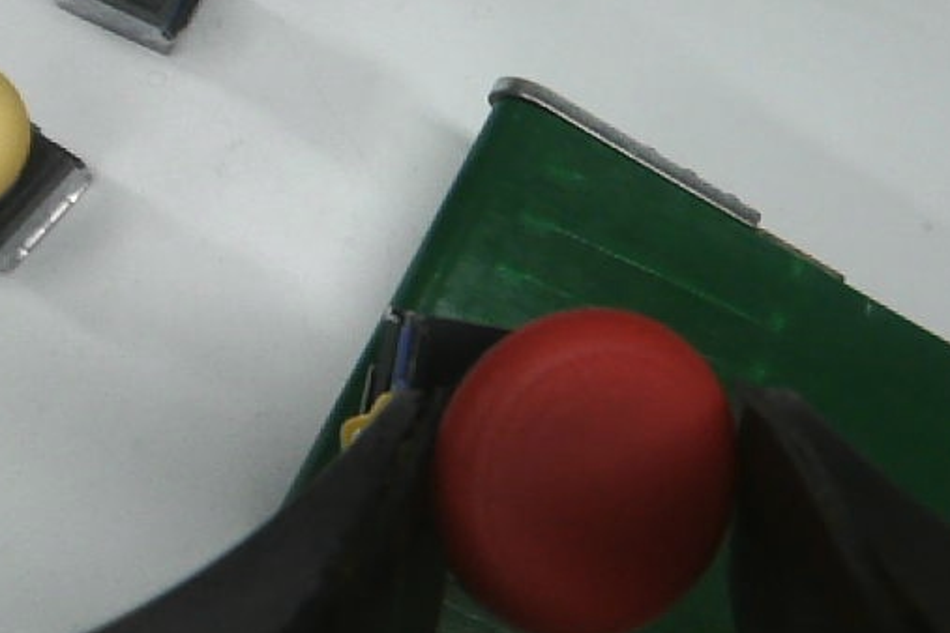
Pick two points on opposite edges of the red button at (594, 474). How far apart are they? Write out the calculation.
Actual size ≈ 3.7 cm
Opposite edges: (435, 474), (733, 474)
Size in pixels = 733 − 435 = 298 px
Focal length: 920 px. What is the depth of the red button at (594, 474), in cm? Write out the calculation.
Depth = focal length × actual size / size in pixels = 920 × 3.7 / 298 = 11.4 cm
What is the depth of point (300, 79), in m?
0.290
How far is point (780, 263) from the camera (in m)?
0.258
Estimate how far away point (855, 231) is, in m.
0.351
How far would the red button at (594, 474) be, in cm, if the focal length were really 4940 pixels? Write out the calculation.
Depth = focal length × actual size / size in pixels = 4940 × 3.7 / 298 = 61.3 cm
